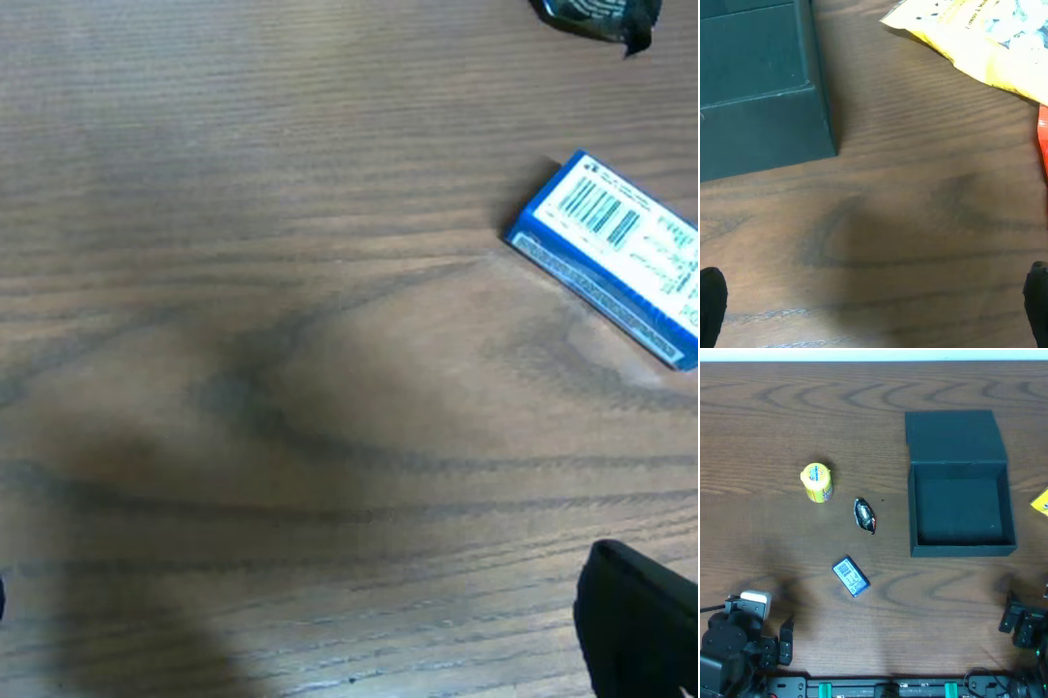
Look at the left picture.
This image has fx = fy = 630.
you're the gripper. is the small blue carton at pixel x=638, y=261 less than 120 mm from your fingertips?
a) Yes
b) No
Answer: b
